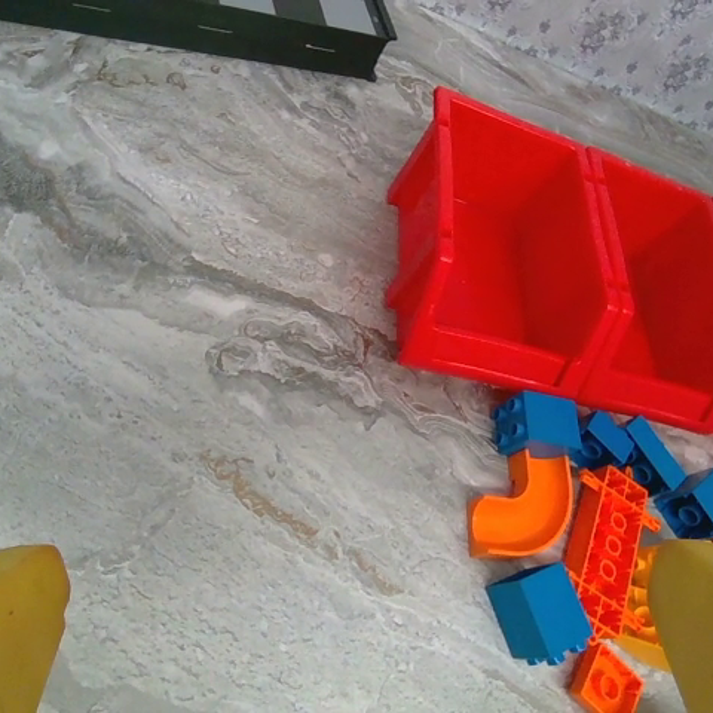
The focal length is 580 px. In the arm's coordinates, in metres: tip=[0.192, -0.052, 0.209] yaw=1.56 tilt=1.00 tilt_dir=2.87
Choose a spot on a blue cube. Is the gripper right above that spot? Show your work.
Blue cube: pixel (701, 511)
Going straight down, the gripper lands at: (187, 639)
Error right in the image ≈ 0.306 m
Error up in the image ≈ 0.077 m
Image right, in the arm's axes = (cos(yaw), sin(yaw)) = (cos(1.56), sin(1.56)) = (0.011, 1.000)
Image up, in the arm's axes = (-sin(yaw), cos(yaw)) = (-1.000, 0.011)
Move = error right * image right + error up * image up = 0.306 * (0.011, 1.000) + 0.077 * (-1.000, 0.011) = (-0.074, 0.307) m
Target = tip + move = (0.192, -0.052) + (-0.074, 0.307) = (0.118, 0.255) m
Distance to move = sqrt((-0.074)^2 + 0.307^2) = 0.316 m
Lined up (within 0.02 m)? 0.316 >= 0.02, so no
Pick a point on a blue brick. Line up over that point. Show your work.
Blue brick: pixel (539, 612)
Going straight down, the gripper lands at: (187, 639)
Error right in the image ≈ 0.168 m
Error up in the image ≈ 0.014 m
Image right, in the arm's axes = (cos(yaw), sin(yaw)) = (cos(1.56), sin(1.56)) = (0.011, 1.000)
Image up, in the arm's axes = (-sin(yaw), cos(yaw)) = (-1.000, 0.011)
Move = error right * image right + error up * image up = 0.168 * (0.011, 1.000) + 0.014 * (-1.000, 0.011) = (-0.012, 0.168) m
Target = tip + move = (0.192, -0.052) + (-0.012, 0.168) = (0.180, 0.116) m
Distance to move = sqrt((-0.012)^2 + 0.168^2) = 0.168 m
Already lined up (within 0.02 m)? 0.168 >= 0.02, so no
